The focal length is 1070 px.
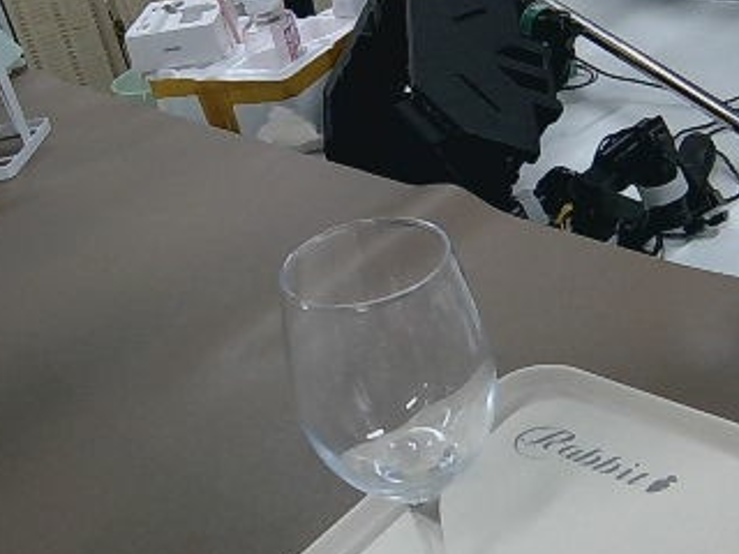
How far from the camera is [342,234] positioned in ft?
1.333

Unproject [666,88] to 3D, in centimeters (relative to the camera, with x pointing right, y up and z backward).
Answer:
(30.1, 19.1, -108.6)

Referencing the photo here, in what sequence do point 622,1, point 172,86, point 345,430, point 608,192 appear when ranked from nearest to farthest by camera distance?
1. point 345,430
2. point 608,192
3. point 172,86
4. point 622,1

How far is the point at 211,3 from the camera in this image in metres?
1.268

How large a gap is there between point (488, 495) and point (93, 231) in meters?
0.510

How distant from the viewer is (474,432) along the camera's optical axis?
39.3 cm

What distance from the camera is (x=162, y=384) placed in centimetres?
70.2

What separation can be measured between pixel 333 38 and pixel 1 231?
0.456 meters

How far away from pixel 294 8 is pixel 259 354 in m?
0.767

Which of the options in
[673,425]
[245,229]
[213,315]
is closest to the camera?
[673,425]

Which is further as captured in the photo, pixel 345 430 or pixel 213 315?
pixel 213 315

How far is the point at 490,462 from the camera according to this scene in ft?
1.869

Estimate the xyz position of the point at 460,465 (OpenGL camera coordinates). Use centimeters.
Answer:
(3.4, -6.9, -39.9)

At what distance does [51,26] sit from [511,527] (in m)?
1.587

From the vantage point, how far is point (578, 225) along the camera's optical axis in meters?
0.847

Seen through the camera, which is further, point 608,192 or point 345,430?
point 608,192

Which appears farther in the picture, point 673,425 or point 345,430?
point 673,425

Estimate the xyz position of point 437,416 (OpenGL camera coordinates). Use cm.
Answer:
(2.4, -4.9, -38.1)

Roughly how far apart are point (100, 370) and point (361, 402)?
402 millimetres

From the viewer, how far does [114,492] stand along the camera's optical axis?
2.026ft

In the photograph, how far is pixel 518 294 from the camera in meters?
0.700

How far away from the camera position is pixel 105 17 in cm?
189.8

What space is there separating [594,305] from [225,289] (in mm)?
276
